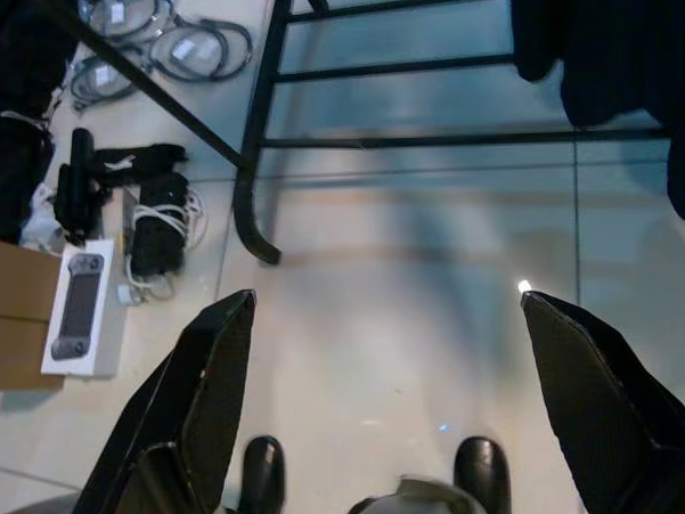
Q1. Tell me: the point at column 90, row 95 or the point at column 510, row 459, which is nearer the camera? Return JSON.
A1. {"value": "point at column 510, row 459"}

Q2. Could you estimate how far the point at column 616, row 495 is from the camera in centimeters? No need to be exact. Return JSON.
A2. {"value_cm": 8}

Q3. Estimate the distance from the camera to the point at column 237, row 347. Answer in centimeters. No need to be exact. Return JSON.
A3. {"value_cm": 10}

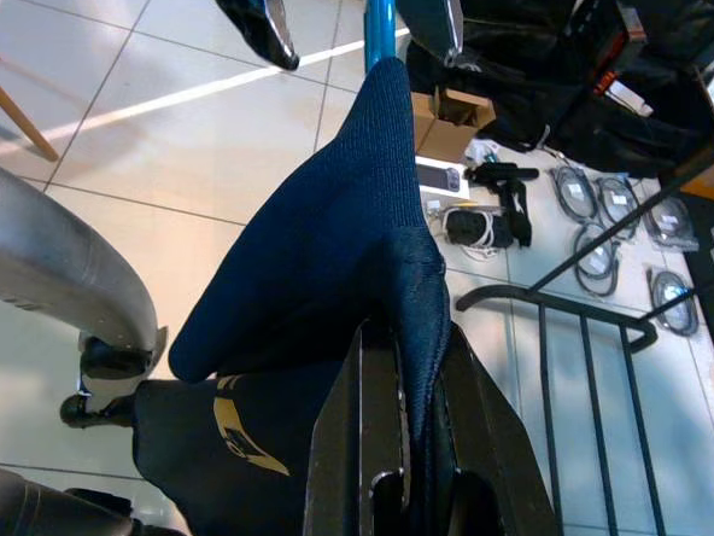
Q4. Tell me: the point at column 107, row 122 or the point at column 28, row 302, which is nearer the camera? Return JSON.
A4. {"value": "point at column 28, row 302"}

Q5. Could you estimate how far the point at column 614, row 275 is from the camera in centimeters? No need to be exact. Return JSON.
A5. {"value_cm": 135}

Q6. Estimate the distance from the camera to the point at column 164, row 215. Answer in centimeters. No need to be exact. Return JSON.
A6. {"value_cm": 110}

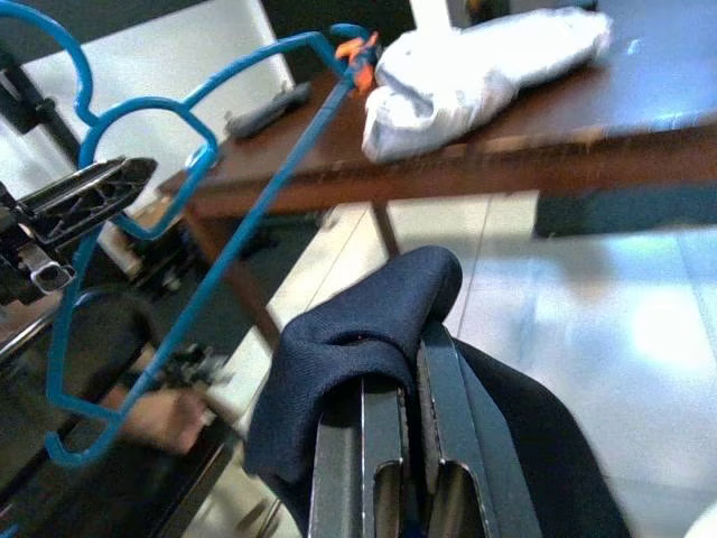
Q7. Tell me: the point at column 677, row 151 or the point at column 543, row 57, which is nearer the camera? Return JSON.
A7. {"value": "point at column 677, row 151"}

Q8. Could you estimate how far the point at column 613, row 181 is from the camera in centimeters? No need to be exact. Return JSON.
A8. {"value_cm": 43}

Q9. Estimate the distance from the camera to the point at column 429, row 156. Answer in centimeters. No need to be exact. Return JSON.
A9. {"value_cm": 51}

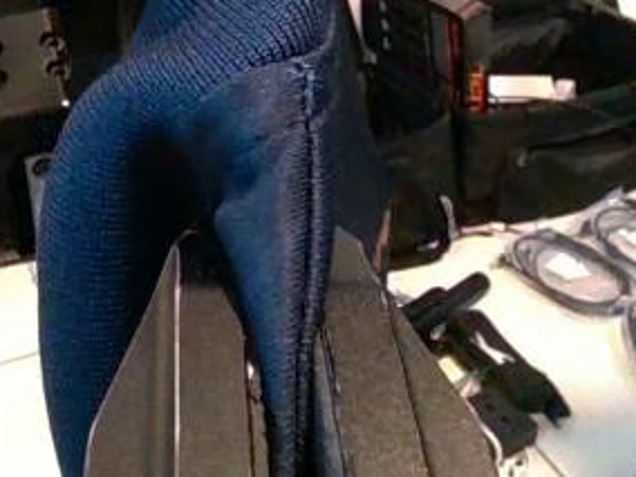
Q10. Tell me: the point at column 384, row 471 or the point at column 117, row 225, which is nearer the camera? Return JSON.
A10. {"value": "point at column 384, row 471"}

Q11. Could you estimate how far the point at column 92, row 469 is from the camera in centimeters? No need to be exact. Return JSON.
A11. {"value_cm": 7}

Q12. Estimate the distance from the camera to the point at column 534, row 316. Answer in centimeters. No need to be exact. Return JSON.
A12. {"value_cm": 136}

